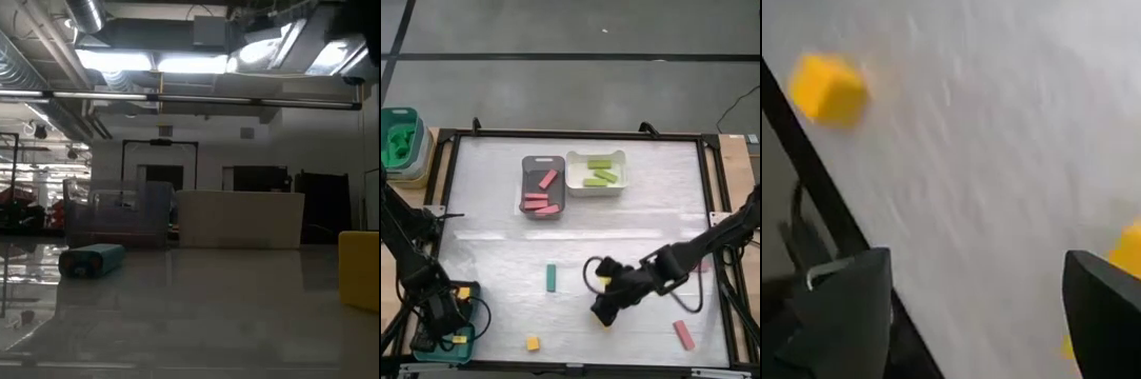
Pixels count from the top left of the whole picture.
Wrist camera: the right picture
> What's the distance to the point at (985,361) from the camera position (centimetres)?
about 27.0 centimetres
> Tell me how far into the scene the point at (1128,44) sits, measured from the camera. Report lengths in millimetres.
about 216 millimetres
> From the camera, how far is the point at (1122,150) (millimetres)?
about 221 millimetres
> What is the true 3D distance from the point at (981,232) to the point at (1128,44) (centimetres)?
about 11.7 centimetres
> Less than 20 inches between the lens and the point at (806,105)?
yes
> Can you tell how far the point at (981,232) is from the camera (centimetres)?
about 26.6 centimetres
